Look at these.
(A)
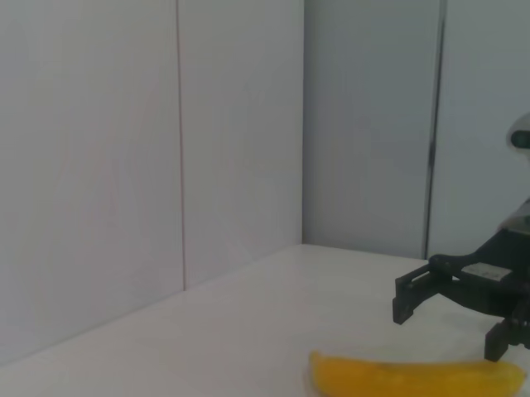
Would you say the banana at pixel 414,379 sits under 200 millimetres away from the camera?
no

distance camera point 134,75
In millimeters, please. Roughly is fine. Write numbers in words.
six hundred eighteen millimetres

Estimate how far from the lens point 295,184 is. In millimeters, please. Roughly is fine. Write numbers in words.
one thousand twenty-nine millimetres

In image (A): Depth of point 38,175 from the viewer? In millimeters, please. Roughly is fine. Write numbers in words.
five hundred fourteen millimetres

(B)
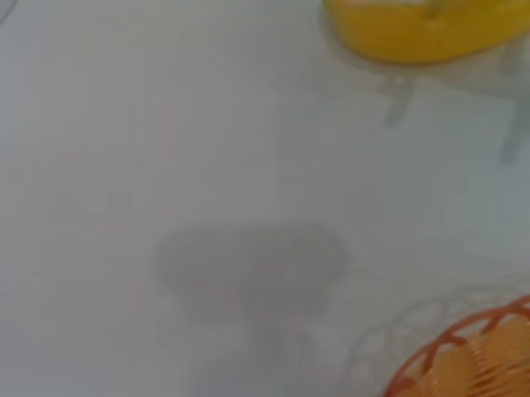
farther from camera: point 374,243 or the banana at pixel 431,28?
the banana at pixel 431,28

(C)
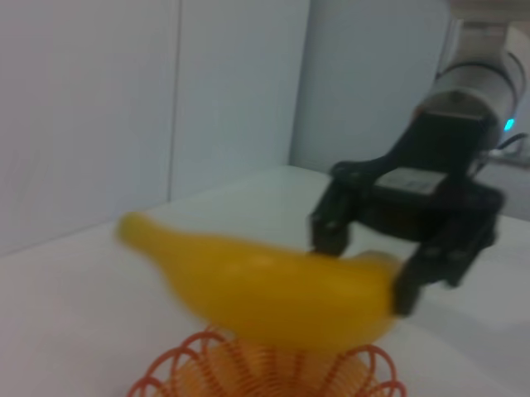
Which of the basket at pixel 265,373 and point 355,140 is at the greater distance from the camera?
point 355,140

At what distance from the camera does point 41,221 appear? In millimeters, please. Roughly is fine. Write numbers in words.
five hundred twenty-three millimetres

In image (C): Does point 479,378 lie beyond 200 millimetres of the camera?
yes

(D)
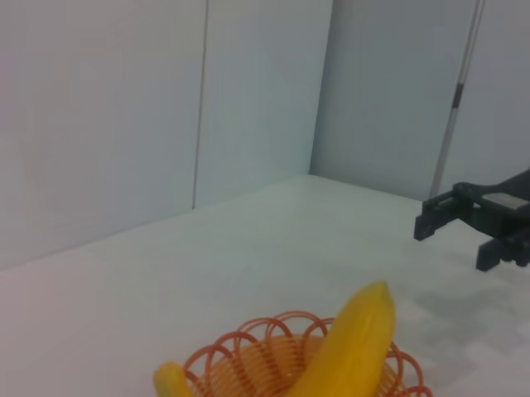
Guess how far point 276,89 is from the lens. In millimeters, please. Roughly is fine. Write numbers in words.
eight hundred fifty millimetres

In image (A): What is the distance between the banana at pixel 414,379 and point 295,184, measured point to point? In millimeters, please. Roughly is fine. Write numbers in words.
six hundred thirty-six millimetres

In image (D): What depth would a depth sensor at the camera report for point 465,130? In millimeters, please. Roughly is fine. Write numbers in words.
nine hundred six millimetres

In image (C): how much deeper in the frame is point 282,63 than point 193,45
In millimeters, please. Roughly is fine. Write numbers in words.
two hundred forty millimetres

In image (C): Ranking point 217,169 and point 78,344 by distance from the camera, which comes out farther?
point 217,169

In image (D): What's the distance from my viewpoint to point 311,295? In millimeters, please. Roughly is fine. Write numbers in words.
five hundred eight millimetres

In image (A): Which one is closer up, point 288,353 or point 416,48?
point 288,353

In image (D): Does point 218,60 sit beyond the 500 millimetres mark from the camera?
yes

